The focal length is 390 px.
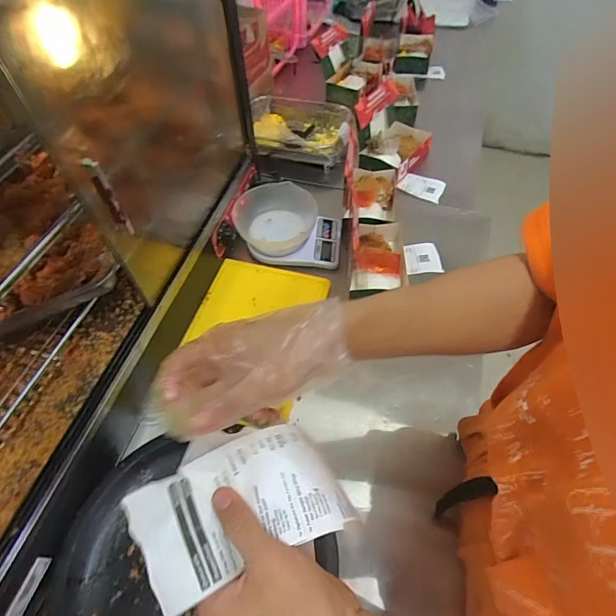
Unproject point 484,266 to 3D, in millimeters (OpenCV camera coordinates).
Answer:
(156, -37, 343)

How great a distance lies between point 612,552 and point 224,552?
0.736ft

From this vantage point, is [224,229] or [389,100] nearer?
[224,229]

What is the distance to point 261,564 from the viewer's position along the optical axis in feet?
0.754

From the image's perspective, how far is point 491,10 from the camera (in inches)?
56.30

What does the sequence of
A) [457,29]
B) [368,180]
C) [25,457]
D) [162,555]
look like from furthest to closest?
1. [457,29]
2. [368,180]
3. [25,457]
4. [162,555]

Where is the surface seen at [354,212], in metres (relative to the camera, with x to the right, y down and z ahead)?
(0.100, -0.203, 0.828)

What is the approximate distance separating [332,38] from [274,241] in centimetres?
76.8

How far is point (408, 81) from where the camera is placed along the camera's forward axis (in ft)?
3.943

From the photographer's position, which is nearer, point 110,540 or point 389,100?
point 110,540

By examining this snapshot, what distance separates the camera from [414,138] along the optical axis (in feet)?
3.311

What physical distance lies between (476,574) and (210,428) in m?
0.371

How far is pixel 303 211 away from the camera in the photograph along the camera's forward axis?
86.7 centimetres

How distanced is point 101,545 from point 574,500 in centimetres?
55.6

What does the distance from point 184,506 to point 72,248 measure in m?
0.499

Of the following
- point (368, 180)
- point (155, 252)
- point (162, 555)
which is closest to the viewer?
point (162, 555)

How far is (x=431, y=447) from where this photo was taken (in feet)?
2.354

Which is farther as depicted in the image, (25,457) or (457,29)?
(457,29)

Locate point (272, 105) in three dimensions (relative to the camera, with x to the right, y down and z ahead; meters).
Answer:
(-0.099, -0.563, 1.076)

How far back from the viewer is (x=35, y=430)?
50.5cm

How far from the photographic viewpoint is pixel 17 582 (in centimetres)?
46.2

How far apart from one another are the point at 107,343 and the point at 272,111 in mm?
814

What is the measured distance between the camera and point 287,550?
0.786 feet
